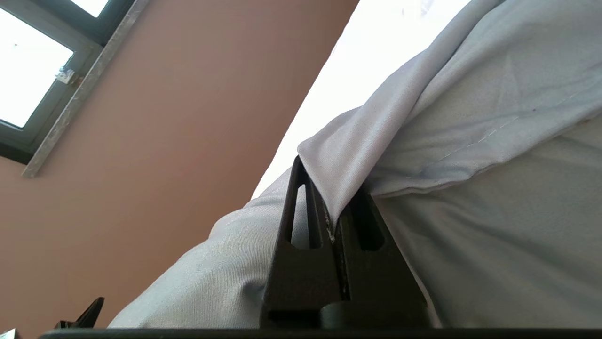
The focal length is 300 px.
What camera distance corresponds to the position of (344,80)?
0.895 meters

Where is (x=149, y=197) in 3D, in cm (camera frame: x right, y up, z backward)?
(-77.6, -13.8, -154.3)

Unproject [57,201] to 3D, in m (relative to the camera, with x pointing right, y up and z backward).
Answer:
(-1.076, -0.134, -1.325)

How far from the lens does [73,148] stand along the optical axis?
4.330 feet

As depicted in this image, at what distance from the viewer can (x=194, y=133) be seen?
1.605 meters

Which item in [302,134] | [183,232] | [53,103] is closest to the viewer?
[302,134]

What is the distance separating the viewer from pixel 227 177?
5.810ft

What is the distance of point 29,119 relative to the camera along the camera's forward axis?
1.247 meters

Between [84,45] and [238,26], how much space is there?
0.715 meters

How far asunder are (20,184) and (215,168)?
2.705 feet

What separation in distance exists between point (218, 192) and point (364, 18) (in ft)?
3.947

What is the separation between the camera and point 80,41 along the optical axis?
4.270 feet

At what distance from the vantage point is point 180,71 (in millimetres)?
1503

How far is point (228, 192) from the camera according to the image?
1.790 metres

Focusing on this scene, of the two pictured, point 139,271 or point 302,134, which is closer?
point 302,134

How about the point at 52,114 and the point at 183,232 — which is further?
the point at 183,232

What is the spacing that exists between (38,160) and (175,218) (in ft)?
2.103
